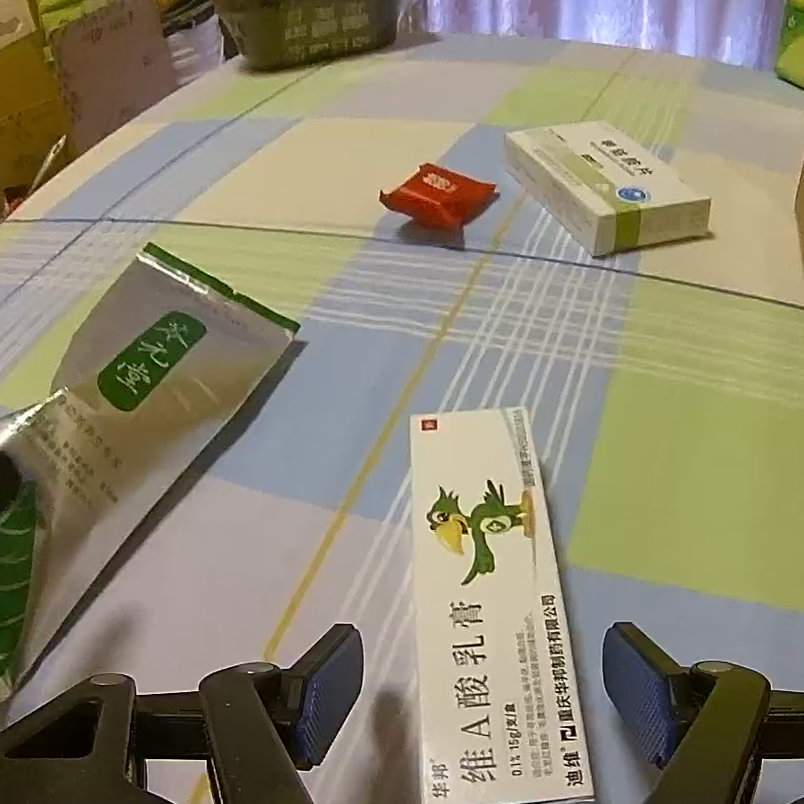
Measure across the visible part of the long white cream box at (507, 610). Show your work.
Actual size ≈ 3.4 cm
Edge pixels: (414, 615), (565, 608)
Size in the image = √((565 − 414)² + (615 − 608)²) = 151 px
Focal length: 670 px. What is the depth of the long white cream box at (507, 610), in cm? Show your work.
Depth = focal length × actual size / size in the image = 670 × 3.4 / 151 = 15.1 cm
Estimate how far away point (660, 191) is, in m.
0.32
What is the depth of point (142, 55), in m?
1.06
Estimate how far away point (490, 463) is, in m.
0.17
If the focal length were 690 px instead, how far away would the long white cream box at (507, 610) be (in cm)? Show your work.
Depth = focal length × actual size / size in the image = 690 × 3.4 / 151 = 15.5 cm
